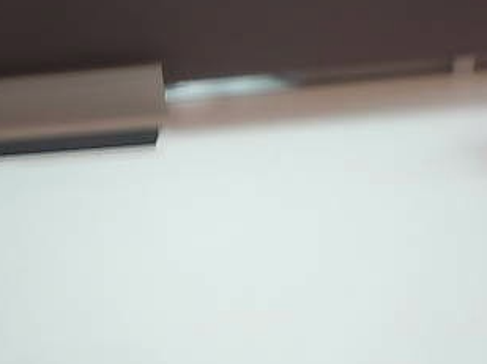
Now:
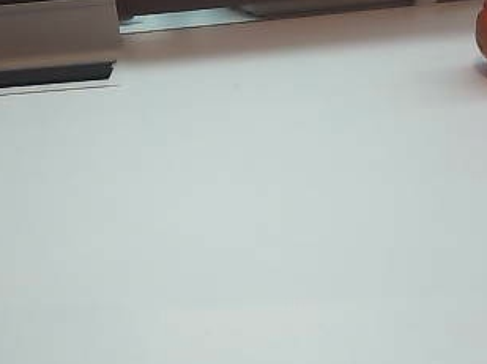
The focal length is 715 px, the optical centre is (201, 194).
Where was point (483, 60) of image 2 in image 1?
out of view
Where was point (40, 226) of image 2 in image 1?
[92, 294]
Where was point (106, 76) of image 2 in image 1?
[152, 141]
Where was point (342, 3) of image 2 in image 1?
[381, 72]
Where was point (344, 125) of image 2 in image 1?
[384, 197]
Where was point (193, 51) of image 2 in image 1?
[235, 118]
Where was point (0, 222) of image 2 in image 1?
[54, 290]
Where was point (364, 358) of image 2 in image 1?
out of view
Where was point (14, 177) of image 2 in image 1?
[67, 244]
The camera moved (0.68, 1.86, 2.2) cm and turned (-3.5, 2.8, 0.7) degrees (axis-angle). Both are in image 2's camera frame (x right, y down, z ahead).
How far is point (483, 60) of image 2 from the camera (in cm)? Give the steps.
Match in image 1: out of view, so can't triangulate
Depth by eye ≈ 60.3 cm
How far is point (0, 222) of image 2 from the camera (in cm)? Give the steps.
Match in image 1: (54, 290)
Lens distortion: small
With the camera's turn undone = (54, 290) rotated by (3.5, -2.8, -0.7) degrees = (19, 249)
Shift in y = 249 - 222 = 27 px
Pixels from centre = 249 - 194 = 55 px
Depth = (focal length · move down - pixels from centre · move ahead) / shift = (715 · 1.86 - 55 · 2.2) / 27 = (1329.9 - 121) / 27 = 1208.9 / 27 = 44.8 cm
